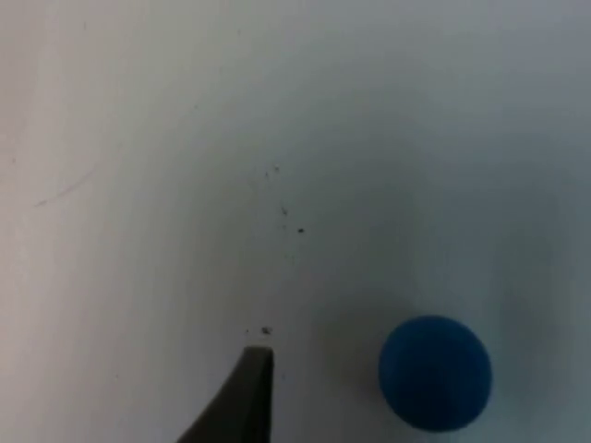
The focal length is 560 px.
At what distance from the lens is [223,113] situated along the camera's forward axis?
26.0cm

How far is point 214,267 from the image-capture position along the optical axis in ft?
0.827

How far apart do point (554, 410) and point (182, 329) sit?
0.158 m

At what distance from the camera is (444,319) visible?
0.745ft

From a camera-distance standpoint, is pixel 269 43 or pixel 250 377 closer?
pixel 250 377

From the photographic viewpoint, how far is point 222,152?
25.8cm

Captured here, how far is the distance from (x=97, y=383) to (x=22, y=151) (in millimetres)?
113

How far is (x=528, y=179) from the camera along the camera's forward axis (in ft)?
0.783

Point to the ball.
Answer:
[434,372]

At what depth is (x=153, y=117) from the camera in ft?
0.866

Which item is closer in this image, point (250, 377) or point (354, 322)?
point (250, 377)

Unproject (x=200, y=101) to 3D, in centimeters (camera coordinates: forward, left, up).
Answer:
(26.2, 4.4, 6.3)

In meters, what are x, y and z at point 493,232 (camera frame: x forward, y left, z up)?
(0.238, -0.083, 0.002)

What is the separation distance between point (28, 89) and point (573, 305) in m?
0.261

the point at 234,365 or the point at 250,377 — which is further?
the point at 234,365

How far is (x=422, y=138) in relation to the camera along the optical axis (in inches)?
9.71

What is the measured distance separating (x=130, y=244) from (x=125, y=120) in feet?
0.193

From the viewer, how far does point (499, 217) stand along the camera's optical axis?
238mm
